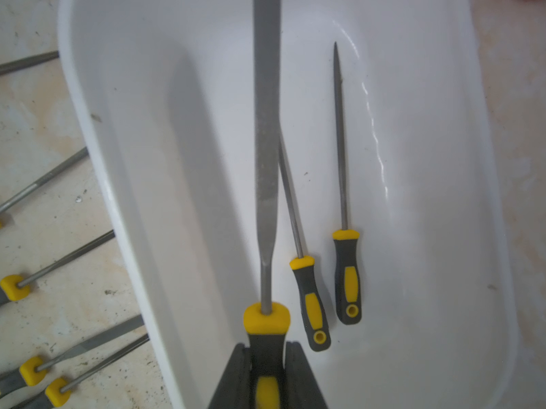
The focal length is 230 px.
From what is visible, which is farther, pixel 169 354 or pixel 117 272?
pixel 117 272

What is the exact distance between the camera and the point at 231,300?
16.0 cm

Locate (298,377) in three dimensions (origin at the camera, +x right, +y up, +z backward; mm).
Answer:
(8, -50, -70)

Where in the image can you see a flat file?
(266, 142)

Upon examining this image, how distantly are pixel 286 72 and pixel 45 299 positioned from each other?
8.91 inches

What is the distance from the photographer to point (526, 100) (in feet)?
0.555

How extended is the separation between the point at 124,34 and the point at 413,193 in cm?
18.7

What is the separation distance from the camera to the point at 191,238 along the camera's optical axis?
0.483ft

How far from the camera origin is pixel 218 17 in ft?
0.488

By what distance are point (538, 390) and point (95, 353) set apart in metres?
0.344

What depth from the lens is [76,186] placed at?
0.517 ft

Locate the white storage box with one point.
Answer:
(86, 106)

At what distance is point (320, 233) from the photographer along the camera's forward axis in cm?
16.3

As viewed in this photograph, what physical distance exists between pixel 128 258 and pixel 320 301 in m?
0.119

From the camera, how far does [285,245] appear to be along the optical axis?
163 millimetres

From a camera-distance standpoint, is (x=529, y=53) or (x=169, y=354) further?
(x=529, y=53)

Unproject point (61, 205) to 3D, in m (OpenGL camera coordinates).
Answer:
(-0.148, -0.001, -0.157)

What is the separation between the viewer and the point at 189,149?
15.5 cm
